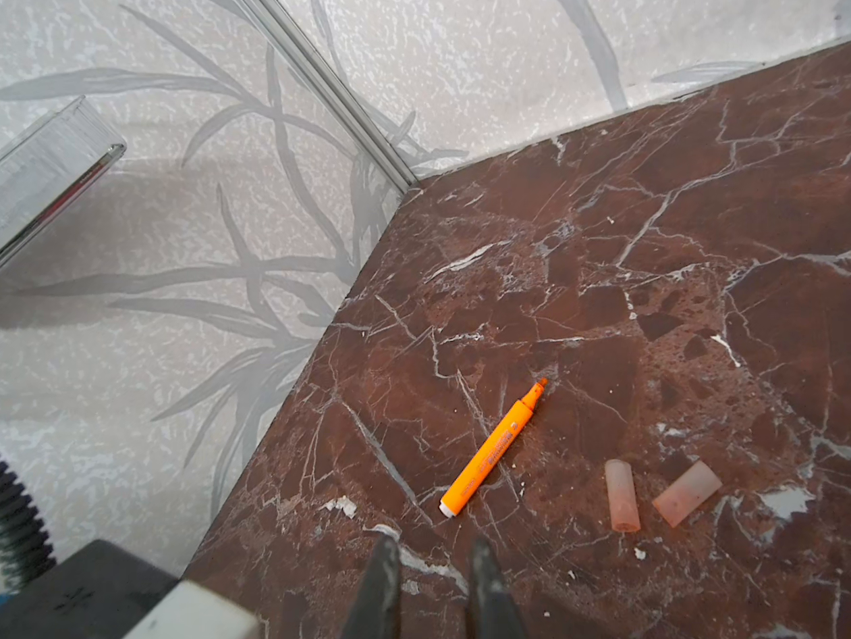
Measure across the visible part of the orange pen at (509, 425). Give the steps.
True span ~ 12.4 cm
Edges: (444, 514), (545, 378)
Span in pixels = sqrt((545 - 444)**2 + (514 - 378)**2) = 169 px
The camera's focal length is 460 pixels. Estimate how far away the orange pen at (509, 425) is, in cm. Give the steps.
Depth = focal length * true span / span in pixels = 460 * 12.4 / 169 = 33.8 cm
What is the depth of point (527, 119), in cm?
63.1
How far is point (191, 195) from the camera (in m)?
0.61
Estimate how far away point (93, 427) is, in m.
0.54
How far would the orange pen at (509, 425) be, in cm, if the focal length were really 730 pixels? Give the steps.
Depth = focal length * true span / span in pixels = 730 * 12.4 / 169 = 53.6 cm
